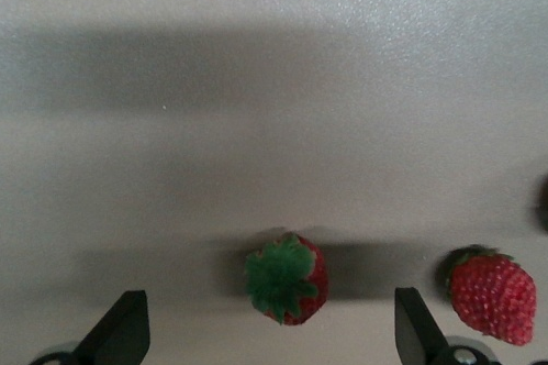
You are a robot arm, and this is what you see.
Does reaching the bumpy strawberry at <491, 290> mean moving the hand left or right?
Right for the bumpy strawberry at <491, 290>.

